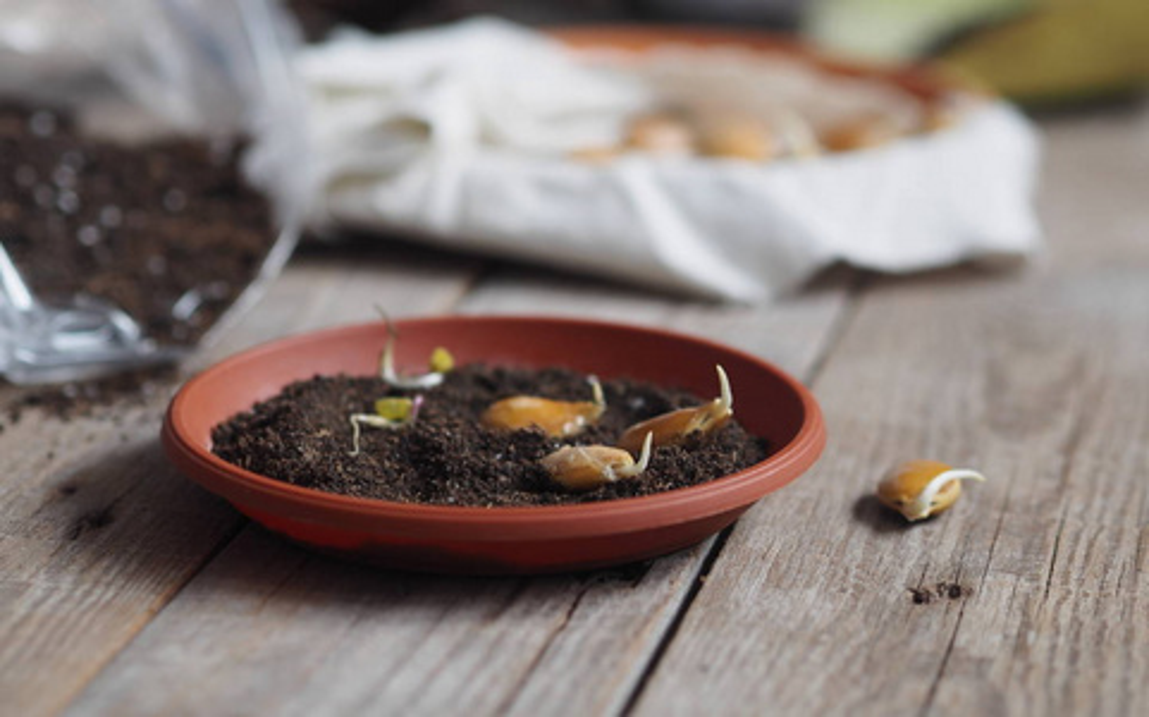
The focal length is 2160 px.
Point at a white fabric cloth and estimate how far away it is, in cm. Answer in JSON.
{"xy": [646, 213], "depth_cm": 63.6}
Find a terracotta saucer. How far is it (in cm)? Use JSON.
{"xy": [498, 526], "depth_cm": 39.8}
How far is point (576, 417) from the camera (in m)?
0.461
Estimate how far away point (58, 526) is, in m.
0.452
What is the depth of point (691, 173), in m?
0.641
